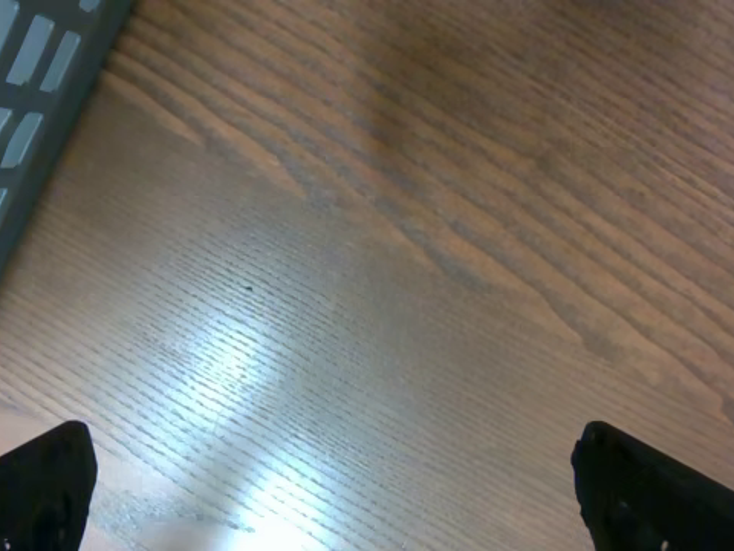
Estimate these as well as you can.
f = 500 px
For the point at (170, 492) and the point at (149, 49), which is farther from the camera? point at (170, 492)
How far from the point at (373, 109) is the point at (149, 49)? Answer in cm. 11.6
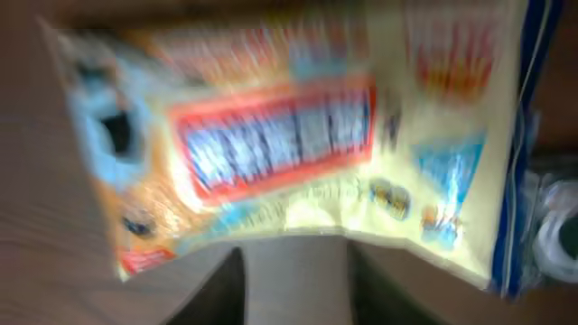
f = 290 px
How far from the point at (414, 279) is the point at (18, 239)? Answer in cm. 28.0
